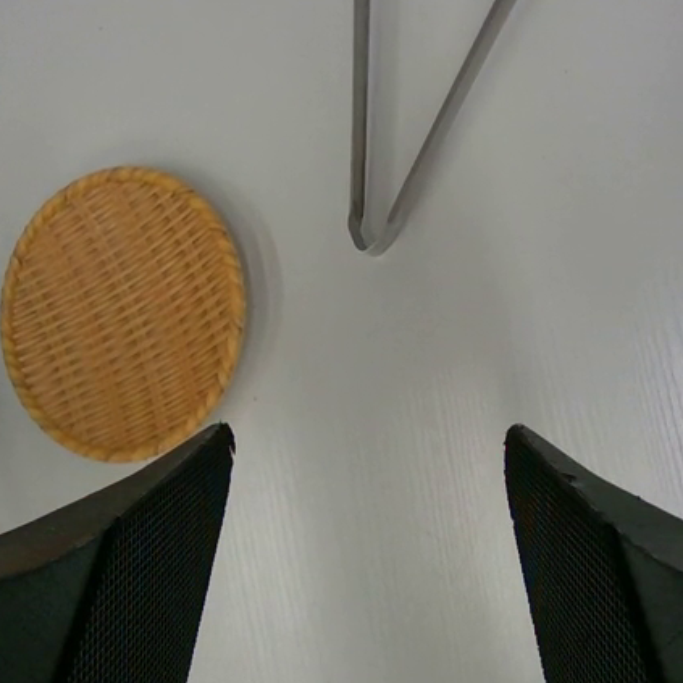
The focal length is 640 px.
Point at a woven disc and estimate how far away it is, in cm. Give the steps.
Position in the image: (123, 291)
Edges: (122, 168), (122, 460)
Apparent size = 460 − 168 = 292 px
Physical size ≈ 17.5 cm
Depth = focal length × physical size ÷ apparent size = 640 × 17.5 ÷ 292 = 38.4 cm
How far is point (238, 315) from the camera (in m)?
0.35
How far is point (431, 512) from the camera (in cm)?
33.8
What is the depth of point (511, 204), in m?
0.33
